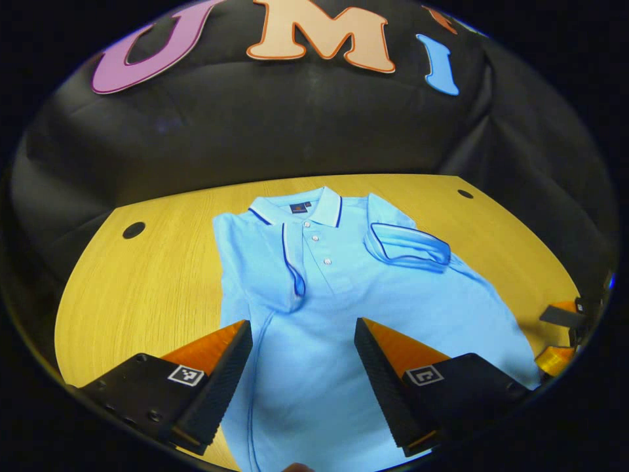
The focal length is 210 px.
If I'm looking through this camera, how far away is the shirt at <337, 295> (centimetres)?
Along the camera's viewing axis, the shirt at <337, 295> is 22 centimeters out.
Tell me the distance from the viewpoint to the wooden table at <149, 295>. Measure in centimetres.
The wooden table at <149, 295> is at a depth of 19 centimeters.
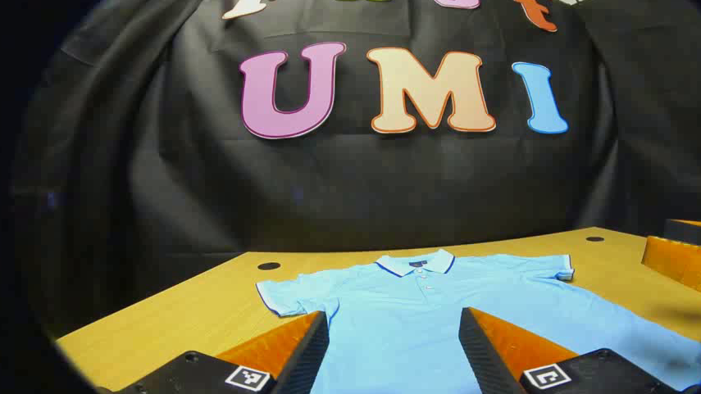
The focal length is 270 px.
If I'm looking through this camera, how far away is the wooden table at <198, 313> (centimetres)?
Along the camera's viewing axis, the wooden table at <198, 313> is 30 centimeters out.
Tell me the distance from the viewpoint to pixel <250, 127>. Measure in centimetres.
Pixel <250, 127> is at a depth of 67 centimeters.
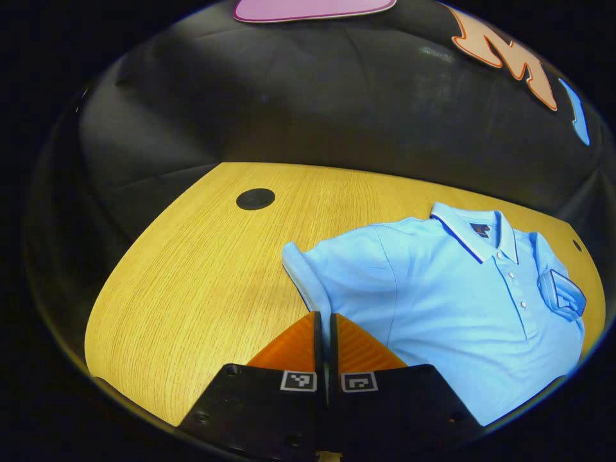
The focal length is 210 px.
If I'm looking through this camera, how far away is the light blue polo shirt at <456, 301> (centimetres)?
Along the camera's viewing axis, the light blue polo shirt at <456, 301> is 15 centimeters out.
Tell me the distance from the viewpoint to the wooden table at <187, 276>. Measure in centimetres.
The wooden table at <187, 276> is at a depth of 17 centimeters.
